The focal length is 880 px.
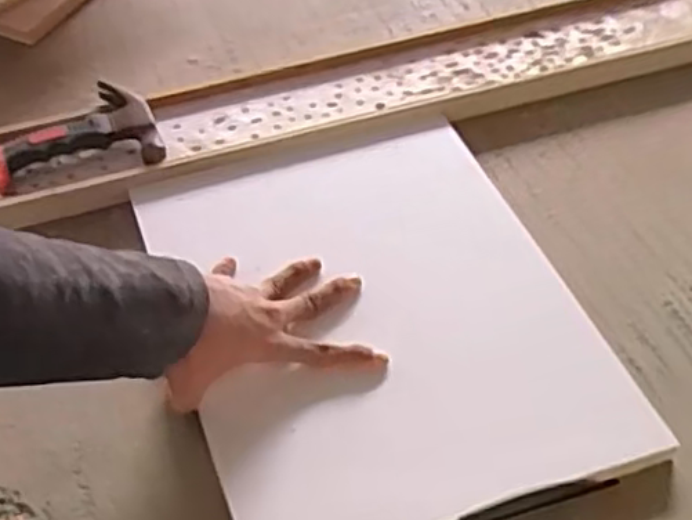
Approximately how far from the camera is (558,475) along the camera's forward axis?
1.992 feet

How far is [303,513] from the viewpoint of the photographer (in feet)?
1.917

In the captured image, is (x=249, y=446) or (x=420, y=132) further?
(x=420, y=132)

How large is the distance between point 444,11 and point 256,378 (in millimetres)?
532

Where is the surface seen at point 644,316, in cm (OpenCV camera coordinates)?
(23.7, 4.5, 73.1)

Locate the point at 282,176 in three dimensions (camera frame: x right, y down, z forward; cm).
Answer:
(-5.8, -7.6, 79.9)

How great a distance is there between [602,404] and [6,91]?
67.2cm

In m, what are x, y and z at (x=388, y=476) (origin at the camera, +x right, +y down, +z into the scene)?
(0.029, 0.149, 0.608)

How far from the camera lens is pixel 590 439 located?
0.622 metres

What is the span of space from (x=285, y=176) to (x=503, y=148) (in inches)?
8.39

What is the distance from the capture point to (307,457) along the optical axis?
0.617 meters

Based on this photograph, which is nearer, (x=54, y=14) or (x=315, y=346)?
(x=315, y=346)

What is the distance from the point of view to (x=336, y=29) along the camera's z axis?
3.212 ft

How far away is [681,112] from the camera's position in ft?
2.909

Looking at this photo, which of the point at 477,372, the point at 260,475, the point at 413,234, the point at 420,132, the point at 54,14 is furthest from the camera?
the point at 54,14

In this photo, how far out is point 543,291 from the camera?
0.715 meters

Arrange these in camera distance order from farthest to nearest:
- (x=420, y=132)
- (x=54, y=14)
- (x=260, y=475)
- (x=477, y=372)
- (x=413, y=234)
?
(x=54, y=14) > (x=420, y=132) > (x=413, y=234) > (x=477, y=372) > (x=260, y=475)

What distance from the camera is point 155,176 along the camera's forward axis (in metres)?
0.791

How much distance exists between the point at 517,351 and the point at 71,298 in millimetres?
347

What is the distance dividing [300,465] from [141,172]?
0.324 m

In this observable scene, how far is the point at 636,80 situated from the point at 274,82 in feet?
1.176

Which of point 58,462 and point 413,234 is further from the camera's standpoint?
point 413,234

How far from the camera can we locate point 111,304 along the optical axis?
0.504 metres
